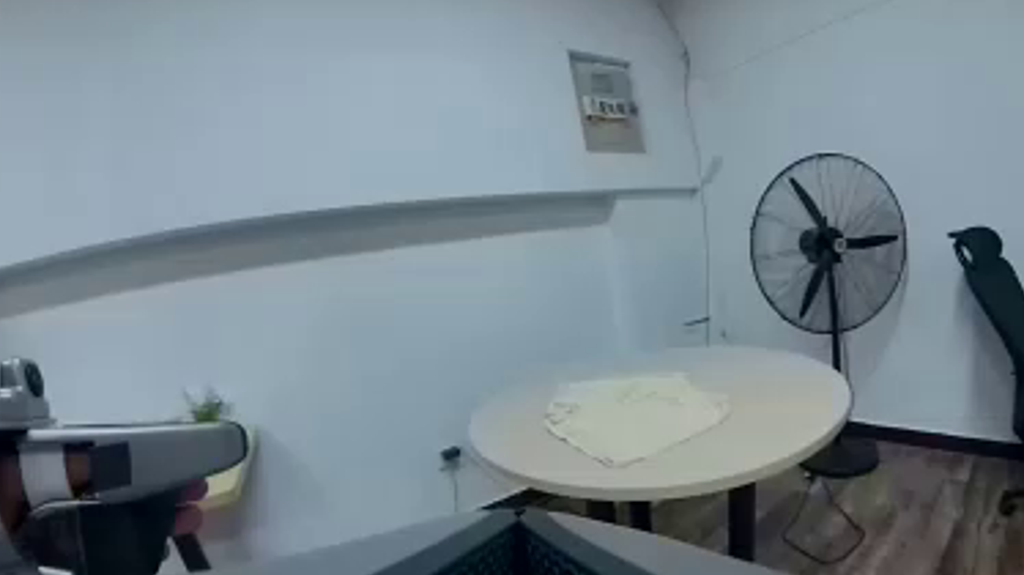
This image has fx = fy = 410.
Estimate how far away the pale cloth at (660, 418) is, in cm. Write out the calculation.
Real size: about 39.9 cm
Endpoints: (549, 427), (726, 414)
Size in the image = sqrt((726 - 549)^2 + (427 - 414)^2) = 177 px
Distance = focal length * real size / size in the image = 410 * 39.9 / 177 = 92.4 cm
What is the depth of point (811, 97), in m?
1.704
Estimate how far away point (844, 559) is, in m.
1.095
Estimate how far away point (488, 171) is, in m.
1.692
